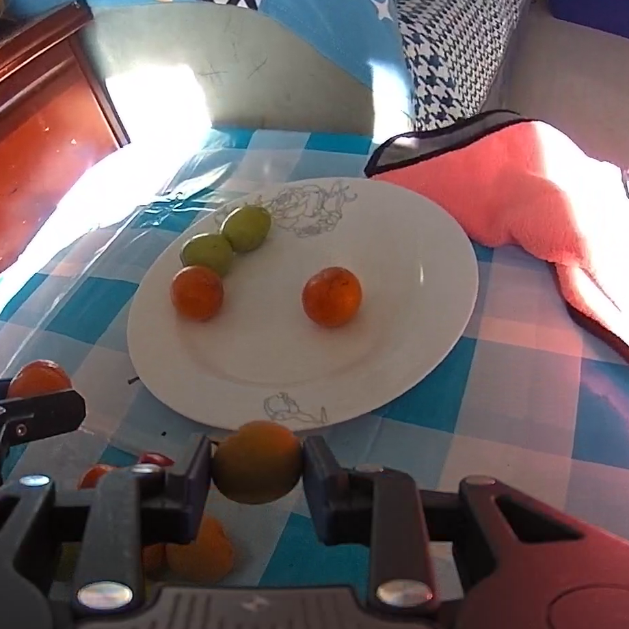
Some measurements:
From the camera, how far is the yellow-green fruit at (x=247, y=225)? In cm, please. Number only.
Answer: 32.5
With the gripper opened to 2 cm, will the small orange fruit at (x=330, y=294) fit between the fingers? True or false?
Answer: false
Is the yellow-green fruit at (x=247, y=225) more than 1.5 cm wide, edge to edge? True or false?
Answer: true
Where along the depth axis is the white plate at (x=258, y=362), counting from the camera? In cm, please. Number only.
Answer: 27.0
